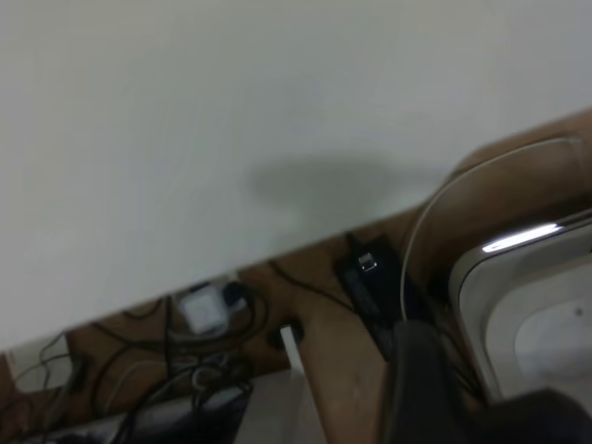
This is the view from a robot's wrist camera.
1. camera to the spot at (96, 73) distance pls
Roughly 0.481 meters.
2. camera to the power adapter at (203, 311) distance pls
Roughly 1.279 meters.
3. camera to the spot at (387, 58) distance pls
Roughly 0.460 meters.
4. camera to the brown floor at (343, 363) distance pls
Roughly 1.302 meters.
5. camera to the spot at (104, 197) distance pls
Roughly 0.491 meters.
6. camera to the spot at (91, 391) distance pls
Roughly 1.427 meters.
